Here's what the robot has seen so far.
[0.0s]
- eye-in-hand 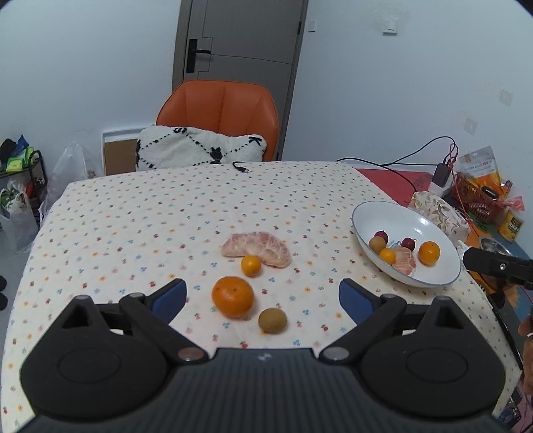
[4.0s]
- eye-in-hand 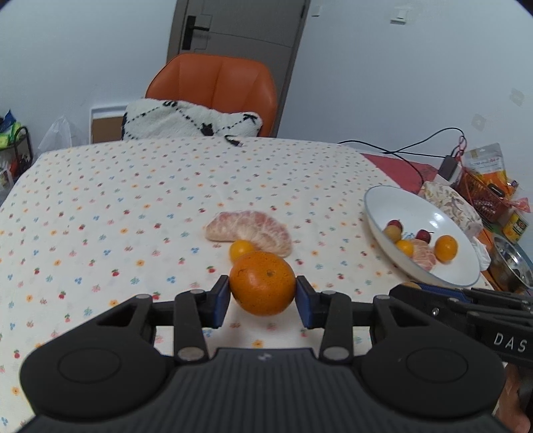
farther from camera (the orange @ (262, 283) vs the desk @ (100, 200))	The desk.
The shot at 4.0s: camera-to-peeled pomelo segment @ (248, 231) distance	0.249 metres.
